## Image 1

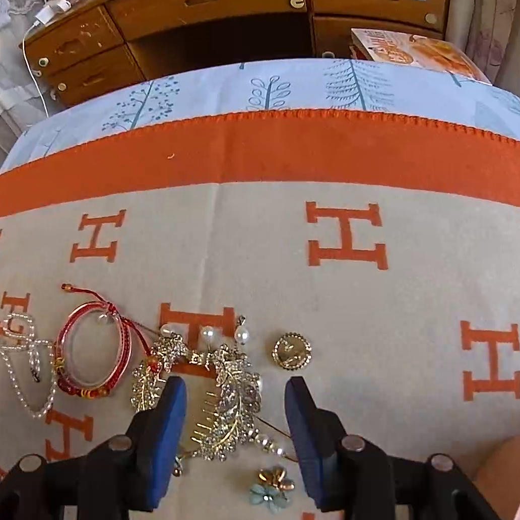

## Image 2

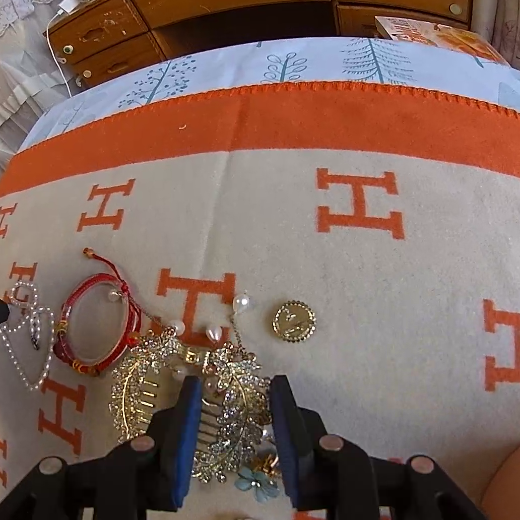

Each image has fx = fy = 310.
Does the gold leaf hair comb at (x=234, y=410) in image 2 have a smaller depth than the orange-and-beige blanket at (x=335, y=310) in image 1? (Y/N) Y
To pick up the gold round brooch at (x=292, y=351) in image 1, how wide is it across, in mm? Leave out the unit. 20
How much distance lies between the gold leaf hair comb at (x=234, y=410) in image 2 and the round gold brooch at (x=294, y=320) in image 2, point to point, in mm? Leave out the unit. 49
